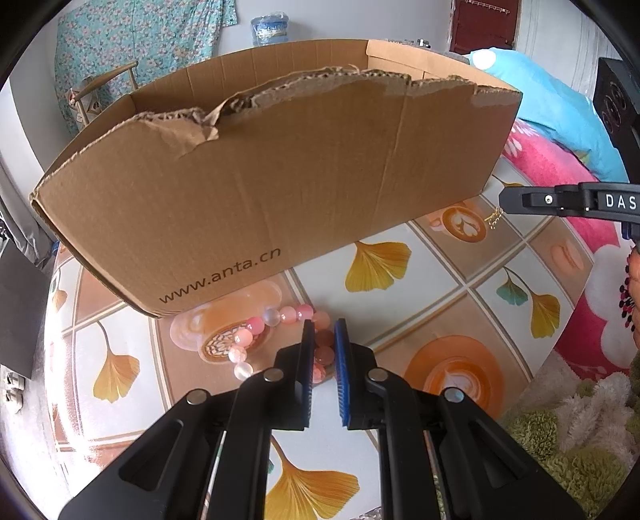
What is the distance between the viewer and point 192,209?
0.288 feet

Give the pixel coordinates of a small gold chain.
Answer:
[494,218]

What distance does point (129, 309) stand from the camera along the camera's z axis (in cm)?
14.0

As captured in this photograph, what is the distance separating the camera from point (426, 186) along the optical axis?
14.8 cm

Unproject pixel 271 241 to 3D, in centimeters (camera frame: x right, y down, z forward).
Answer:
(-2.5, -1.5, 12.6)

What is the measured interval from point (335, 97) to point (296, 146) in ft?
0.082

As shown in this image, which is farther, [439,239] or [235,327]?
[439,239]

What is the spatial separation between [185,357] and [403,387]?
0.120 metres

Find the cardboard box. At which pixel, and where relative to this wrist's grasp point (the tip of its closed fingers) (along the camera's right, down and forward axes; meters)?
(280,180), offset (-0.017, -0.072, -0.032)

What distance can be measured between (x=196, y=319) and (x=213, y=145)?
0.349ft

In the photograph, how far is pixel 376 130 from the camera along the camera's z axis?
0.096 m

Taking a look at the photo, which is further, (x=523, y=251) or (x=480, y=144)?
(x=523, y=251)

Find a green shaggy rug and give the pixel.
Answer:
[560, 440]

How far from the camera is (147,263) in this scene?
9.6cm

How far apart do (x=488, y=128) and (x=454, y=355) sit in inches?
6.04

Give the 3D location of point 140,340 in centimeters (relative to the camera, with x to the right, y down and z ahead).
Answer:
(-12.0, 4.8, 12.7)

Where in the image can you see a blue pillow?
[560,100]

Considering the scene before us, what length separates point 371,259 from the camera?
15.7 cm

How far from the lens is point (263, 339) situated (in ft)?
0.423

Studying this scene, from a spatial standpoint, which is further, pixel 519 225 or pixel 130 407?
pixel 519 225

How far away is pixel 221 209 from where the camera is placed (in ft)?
0.313

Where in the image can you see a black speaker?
(616, 100)
